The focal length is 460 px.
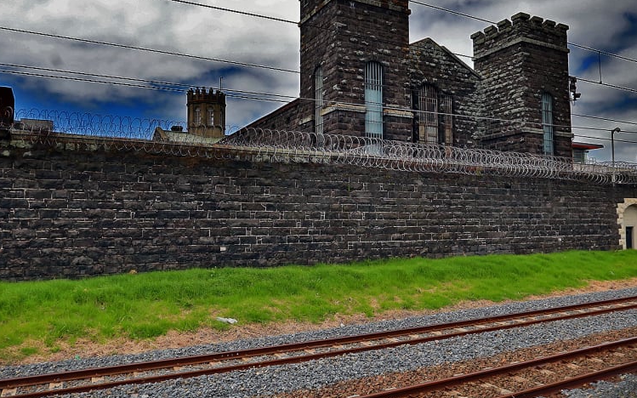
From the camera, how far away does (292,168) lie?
13065 millimetres

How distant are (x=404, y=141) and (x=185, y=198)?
1124cm

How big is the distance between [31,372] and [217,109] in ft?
174

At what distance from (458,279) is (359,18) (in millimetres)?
11285

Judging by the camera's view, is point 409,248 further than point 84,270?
Yes

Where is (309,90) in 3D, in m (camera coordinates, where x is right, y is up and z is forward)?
(-0.46, 4.90, 20.67)

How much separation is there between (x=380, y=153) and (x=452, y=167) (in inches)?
99.9

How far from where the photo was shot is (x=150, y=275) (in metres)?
10.5

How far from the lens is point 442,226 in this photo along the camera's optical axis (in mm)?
15834

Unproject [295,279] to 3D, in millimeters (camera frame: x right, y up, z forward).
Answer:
(-603, -2022, 11598)

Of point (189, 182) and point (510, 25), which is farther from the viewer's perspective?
point (510, 25)

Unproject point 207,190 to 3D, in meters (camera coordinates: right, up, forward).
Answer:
(-2.90, 0.24, 11.75)

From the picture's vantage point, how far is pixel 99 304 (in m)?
9.00

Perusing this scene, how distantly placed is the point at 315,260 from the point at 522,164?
966 cm

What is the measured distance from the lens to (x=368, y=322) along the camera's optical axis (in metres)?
10.3

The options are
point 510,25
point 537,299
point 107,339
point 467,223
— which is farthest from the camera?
point 510,25

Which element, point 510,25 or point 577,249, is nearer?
point 577,249

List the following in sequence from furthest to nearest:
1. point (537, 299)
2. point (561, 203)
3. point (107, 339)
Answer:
point (561, 203)
point (537, 299)
point (107, 339)

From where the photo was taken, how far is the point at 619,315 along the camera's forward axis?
37.3 feet

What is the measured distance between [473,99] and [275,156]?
53.0 feet

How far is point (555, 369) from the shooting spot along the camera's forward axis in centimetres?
741

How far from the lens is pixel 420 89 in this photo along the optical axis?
23.4 meters

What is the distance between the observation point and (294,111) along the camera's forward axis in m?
22.5
